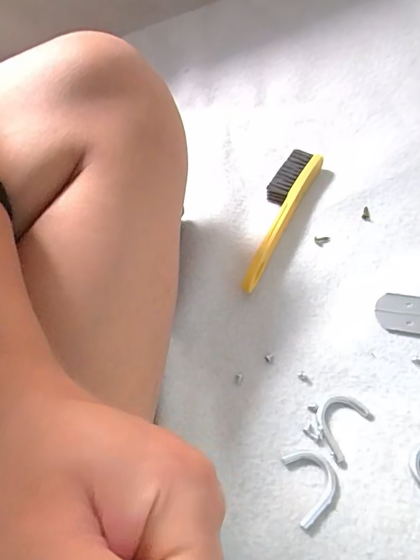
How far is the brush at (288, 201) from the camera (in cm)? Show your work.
Edge pixels: (317, 154), (242, 289)
Real size parallel to the image plane: about 14.6 cm
Size in pixels = sqrt((317 - 242)^2 + (289 - 154)^2) = 154 px
Focal length: about 390 px
Distance = focal length * real size / size in pixels = 390 * 14.6 / 154 = 37.0 cm
